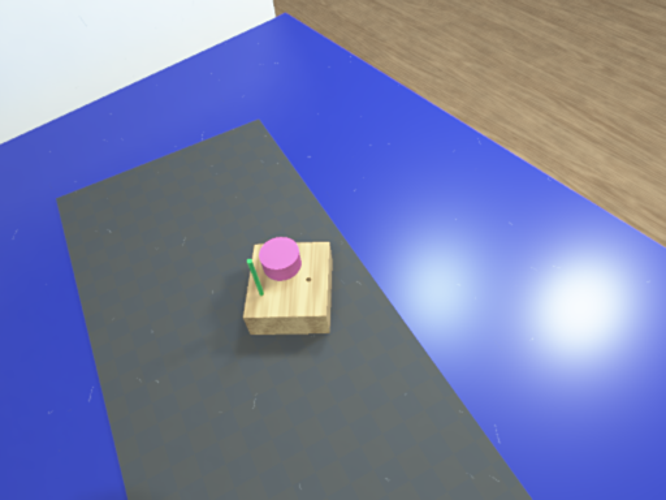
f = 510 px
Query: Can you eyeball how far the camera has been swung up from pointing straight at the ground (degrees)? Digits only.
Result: 38
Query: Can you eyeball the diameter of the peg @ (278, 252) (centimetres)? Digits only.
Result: 3.6
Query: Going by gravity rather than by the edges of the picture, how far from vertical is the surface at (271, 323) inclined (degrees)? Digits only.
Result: 1
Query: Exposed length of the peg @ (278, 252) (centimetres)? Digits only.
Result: 1.8
